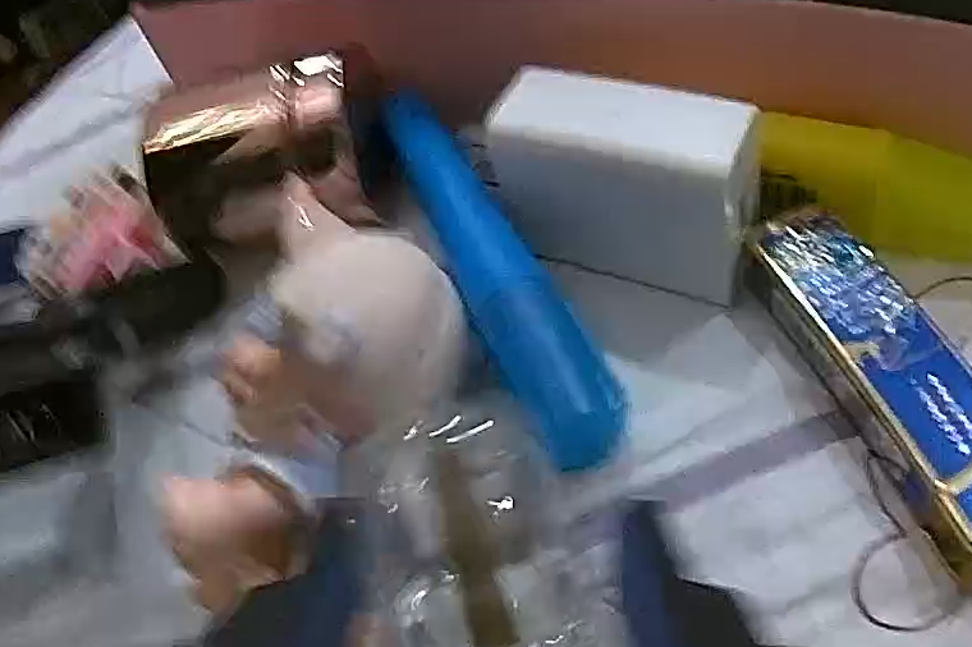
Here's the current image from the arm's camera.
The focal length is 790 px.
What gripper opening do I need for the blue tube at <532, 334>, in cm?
About 1.5 centimeters.
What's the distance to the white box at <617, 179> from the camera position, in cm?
I'd say 14.0 centimeters.
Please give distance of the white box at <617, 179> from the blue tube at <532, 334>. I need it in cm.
Just about 3.2 centimeters.
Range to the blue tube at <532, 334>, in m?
Estimated at 0.136 meters.
